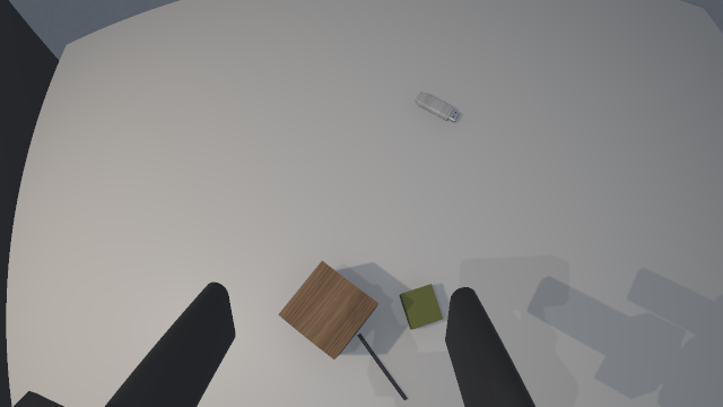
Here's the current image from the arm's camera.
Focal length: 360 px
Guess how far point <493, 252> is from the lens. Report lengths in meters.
0.319 m
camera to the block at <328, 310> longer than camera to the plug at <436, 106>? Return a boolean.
false
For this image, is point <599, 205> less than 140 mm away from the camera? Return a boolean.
false
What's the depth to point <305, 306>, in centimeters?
25.3 cm
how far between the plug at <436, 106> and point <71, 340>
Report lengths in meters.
0.488 m
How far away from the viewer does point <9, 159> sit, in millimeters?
369 mm
